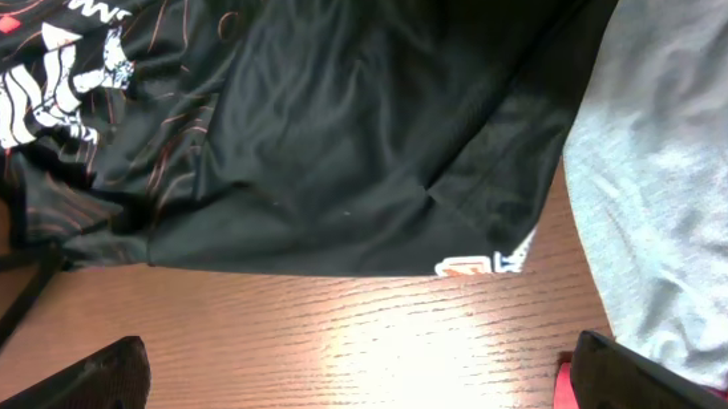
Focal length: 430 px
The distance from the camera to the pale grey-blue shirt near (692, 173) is 0.184m.
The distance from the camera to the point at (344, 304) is 0.234m.
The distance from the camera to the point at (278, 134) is 0.233m.
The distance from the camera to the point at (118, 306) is 0.277m.
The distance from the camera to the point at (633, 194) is 0.190m.
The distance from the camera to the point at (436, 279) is 0.219m.
